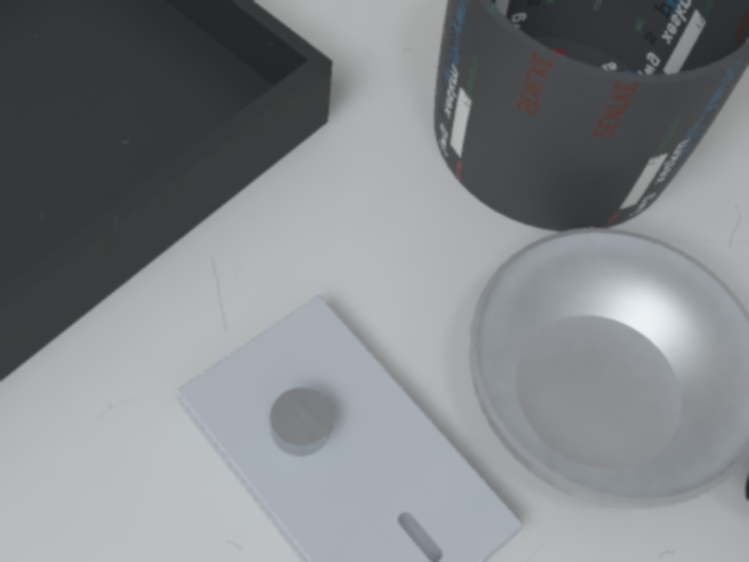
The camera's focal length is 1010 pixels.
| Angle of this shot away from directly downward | 30 degrees |
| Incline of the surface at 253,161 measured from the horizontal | 90 degrees |
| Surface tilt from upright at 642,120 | 0 degrees |
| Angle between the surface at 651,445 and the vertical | 90 degrees |
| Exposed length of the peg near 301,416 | 0.010 m |
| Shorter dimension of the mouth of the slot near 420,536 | 0.005 m |
